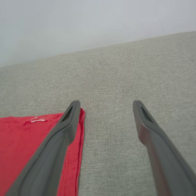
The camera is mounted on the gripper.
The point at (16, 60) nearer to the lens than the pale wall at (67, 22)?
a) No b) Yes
a
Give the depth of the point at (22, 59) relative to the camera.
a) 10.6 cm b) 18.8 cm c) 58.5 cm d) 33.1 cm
c
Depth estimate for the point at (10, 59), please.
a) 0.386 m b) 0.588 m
b
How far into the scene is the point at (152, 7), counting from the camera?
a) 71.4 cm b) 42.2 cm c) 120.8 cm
b
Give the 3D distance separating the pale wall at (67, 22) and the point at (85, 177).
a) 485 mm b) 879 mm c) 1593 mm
a
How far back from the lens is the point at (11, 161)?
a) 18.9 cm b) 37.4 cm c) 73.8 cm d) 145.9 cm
a
